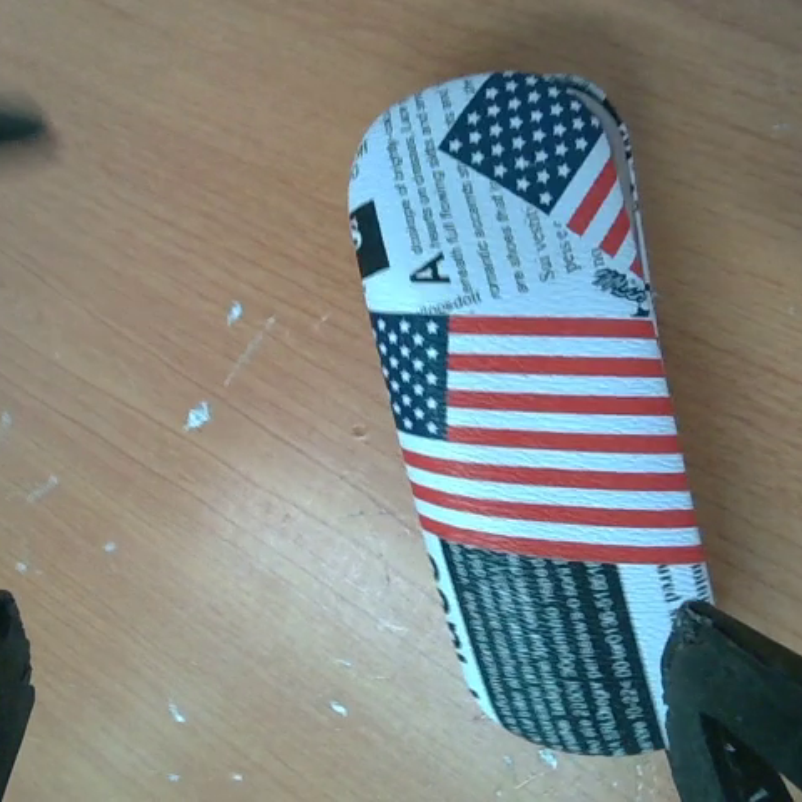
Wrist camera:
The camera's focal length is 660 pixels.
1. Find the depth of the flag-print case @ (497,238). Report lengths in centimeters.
13.5 cm
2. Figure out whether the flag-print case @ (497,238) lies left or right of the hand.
right
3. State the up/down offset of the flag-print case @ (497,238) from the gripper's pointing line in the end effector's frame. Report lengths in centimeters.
up: 4.0 cm
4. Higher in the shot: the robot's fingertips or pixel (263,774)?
the robot's fingertips
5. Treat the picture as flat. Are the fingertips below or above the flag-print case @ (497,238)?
below
